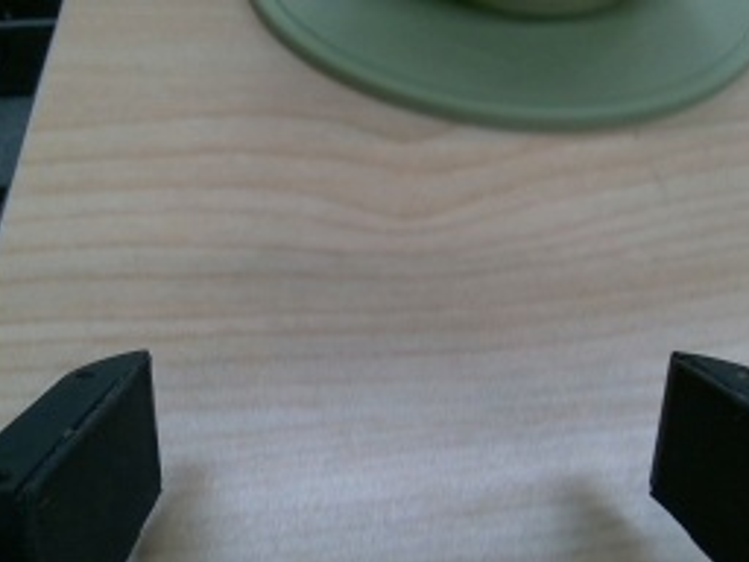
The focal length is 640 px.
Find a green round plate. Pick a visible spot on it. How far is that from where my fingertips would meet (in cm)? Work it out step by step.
Where the fingertips would meet: at (405, 393), depth ≈ 11.4 cm
Green round plate: at (612, 65), depth ≈ 16.4 cm
Forward = object depth - fingertip depth = 16.4 - 11.4 = 5.0 cm
Right of the fingertips ≈ 5.8 cm
Down from the fingertips ≈ -8.2 cm
Distance = √(forward² + right² + down²) = √(5.0² + 5.8² + (-8.2)²) = 11.2 cm
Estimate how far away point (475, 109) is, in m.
0.15
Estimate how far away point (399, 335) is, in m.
0.12
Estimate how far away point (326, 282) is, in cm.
13.1
